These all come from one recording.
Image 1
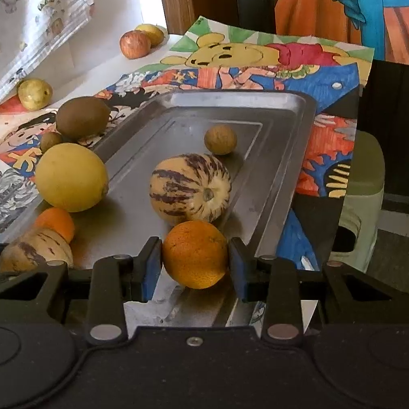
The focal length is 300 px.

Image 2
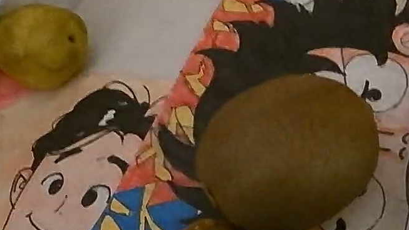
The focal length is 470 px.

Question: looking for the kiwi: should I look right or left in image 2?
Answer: right

